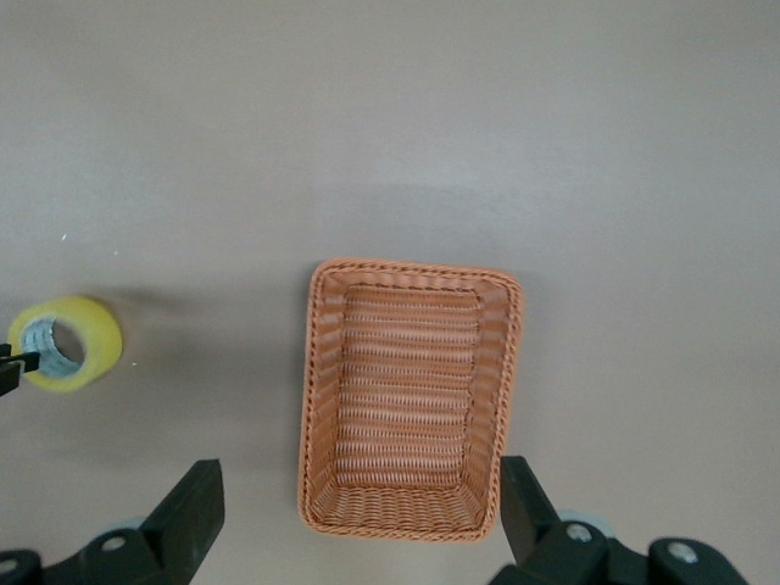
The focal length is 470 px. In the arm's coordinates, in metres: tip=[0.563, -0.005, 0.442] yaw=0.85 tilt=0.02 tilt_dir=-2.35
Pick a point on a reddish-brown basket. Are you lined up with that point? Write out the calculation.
Reddish-brown basket: pixel (412, 344)
Where the gripper would land: (388, 302)
Error right in the picture ≈ 0.030 m
Error up in the picture ≈ -0.054 m
Picture right, in the arm's axes = (cos(yaw), sin(yaw)) = (cos(0.85), sin(0.85)) = (0.660, 0.751)
Picture up, in the arm's axes = (-sin(yaw), cos(yaw)) = (-0.751, 0.660)
Move = error right × picture right + error up × picture up = 0.030 × (0.660, 0.751) + (-0.054) × (-0.751, 0.660) = (0.060, -0.013) m
Goal = tip + move = (0.563, -0.005) + (0.060, -0.013) = (0.623, -0.018) m
Length of the move = √(0.060² + (-0.013)²) = 0.061 m
Lined up (within 0.02 m)? 0.061 ≥ 0.02, so no
